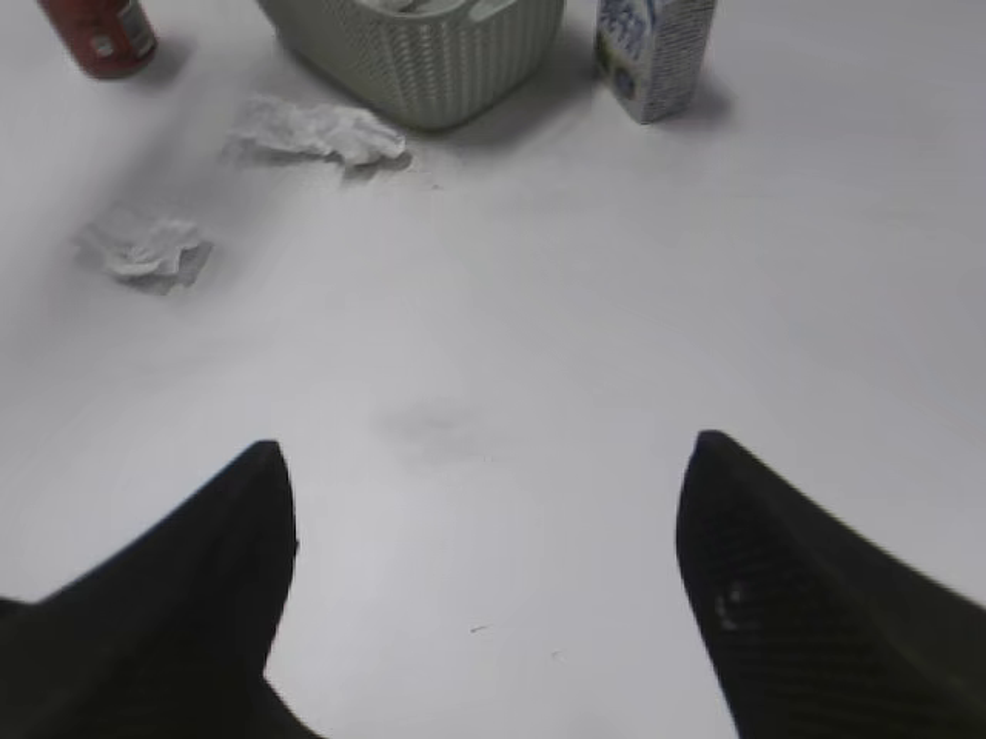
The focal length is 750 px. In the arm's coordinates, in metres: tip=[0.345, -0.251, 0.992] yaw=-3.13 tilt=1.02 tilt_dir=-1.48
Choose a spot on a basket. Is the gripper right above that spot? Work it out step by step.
Basket: pixel (439, 70)
Going straight down, the gripper lands at: (552, 705)
Gap right in the image ≈ -0.038 m
Gap up in the image ≈ 0.304 m
Image right, in the arm's axes = (cos(yaw), sin(yaw)) = (cos(-3.13), sin(-3.13)) = (-1.000, -0.012)
Image up, in the arm's axes = (-sin(yaw), cos(yaw)) = (0.012, -1.000)
Move = gap right × image right + gap up × image up = -0.038 × (-1.000, -0.012) + 0.304 × (0.012, -1.000) = (0.042, -0.304) m
Goal = tip + move = (0.345, -0.251) + (0.042, -0.304) = (0.387, -0.555) m
Length of the move = √(0.042² + (-0.304)²) = 0.307 m
Lined up (within 0.02 m)? 0.307 ≥ 0.02, so no
